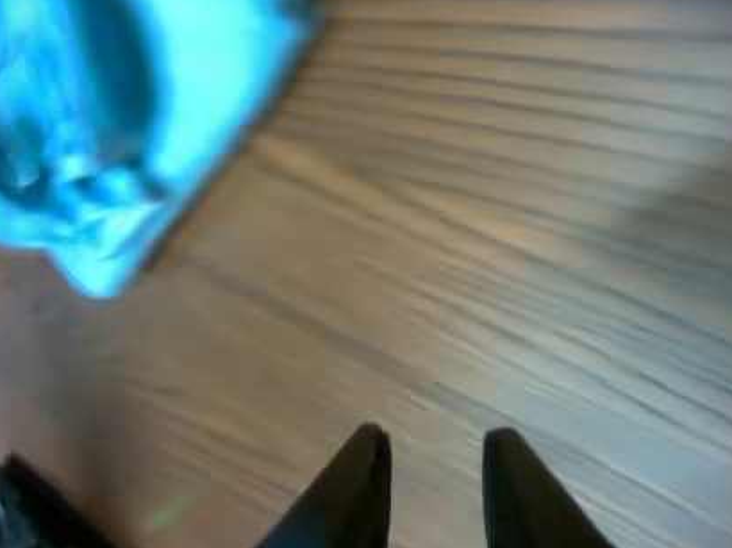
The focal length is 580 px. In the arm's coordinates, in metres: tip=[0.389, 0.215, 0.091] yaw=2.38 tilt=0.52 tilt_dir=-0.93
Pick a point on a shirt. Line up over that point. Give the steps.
Shirt: pixel (84, 88)
Spot straight below the gripper: (595, 264)
Error right in the image ≈ -0.176 m
Error up in the image ≈ 0.048 m
Image right, in the arm's axes = (cos(yaw), sin(yaw)) = (cos(2.38), sin(2.38)) = (-0.724, 0.690)
Image up, in the arm's axes = (-sin(yaw), cos(yaw)) = (-0.690, -0.724)
Move = error right × image right + error up × image up = -0.176 × (-0.724, 0.690) + 0.048 × (-0.690, -0.724) = (0.094, -0.156) m
New position = tip + move = (0.389, 0.215) + (0.094, -0.156) = (0.483, 0.059) m
Length of the move = √(0.094² + (-0.156)²) = 0.182 m
Lined up before moving (within 0.02 m)? 0.182 ≥ 0.02, so no
